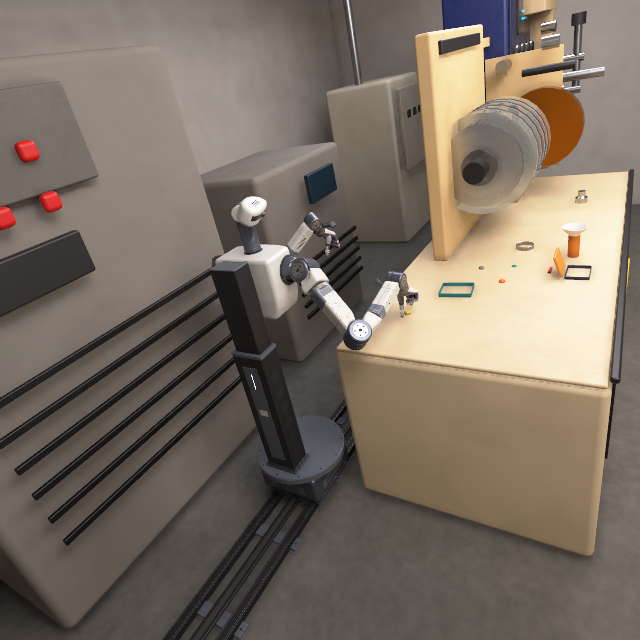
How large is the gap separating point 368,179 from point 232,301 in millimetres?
3746

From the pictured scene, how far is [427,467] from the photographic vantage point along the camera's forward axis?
206.2 cm

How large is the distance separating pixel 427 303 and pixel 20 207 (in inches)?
66.61

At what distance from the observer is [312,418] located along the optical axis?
2.556m

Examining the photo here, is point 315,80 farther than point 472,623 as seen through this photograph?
Yes

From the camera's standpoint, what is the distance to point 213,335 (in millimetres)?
2569

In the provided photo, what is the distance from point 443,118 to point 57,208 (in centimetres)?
178.1

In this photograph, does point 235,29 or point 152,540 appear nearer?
point 152,540

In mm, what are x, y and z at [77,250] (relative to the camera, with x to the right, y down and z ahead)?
(-927, -266, 1790)

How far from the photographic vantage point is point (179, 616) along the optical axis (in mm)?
1949

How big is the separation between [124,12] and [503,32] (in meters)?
2.647

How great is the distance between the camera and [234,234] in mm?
3209

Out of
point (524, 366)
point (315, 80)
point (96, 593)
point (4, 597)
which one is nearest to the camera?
point (524, 366)

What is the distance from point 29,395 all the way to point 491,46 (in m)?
3.231

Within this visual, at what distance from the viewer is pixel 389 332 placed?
2026mm

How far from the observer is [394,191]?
5103 mm

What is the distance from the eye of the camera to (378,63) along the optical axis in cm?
563.1

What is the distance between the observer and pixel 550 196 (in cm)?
317.4

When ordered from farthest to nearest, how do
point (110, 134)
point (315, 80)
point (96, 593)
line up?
point (315, 80) > point (96, 593) > point (110, 134)

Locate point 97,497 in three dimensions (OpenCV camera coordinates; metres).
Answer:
(-0.976, 0.779, 2.055)

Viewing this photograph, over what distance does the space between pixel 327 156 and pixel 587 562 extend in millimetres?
2966

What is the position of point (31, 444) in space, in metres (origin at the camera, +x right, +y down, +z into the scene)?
(-1.107, 0.478, 1.796)

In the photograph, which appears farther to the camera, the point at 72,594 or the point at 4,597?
the point at 4,597
